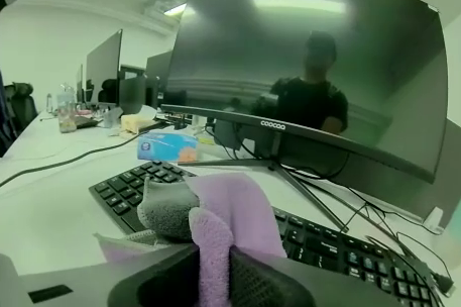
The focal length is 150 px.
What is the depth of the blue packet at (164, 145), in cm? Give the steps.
Real size ≈ 13.8 cm
Edges: (137, 144), (197, 148)
Apparent size = √((197 − 137)² + (148 − 144)²) = 60 px
Depth = focal length × real size ÷ apparent size = 150 × 13.8 ÷ 60 = 34.5 cm
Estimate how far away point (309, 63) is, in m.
0.207
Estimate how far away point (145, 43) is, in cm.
340.7
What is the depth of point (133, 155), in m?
0.357
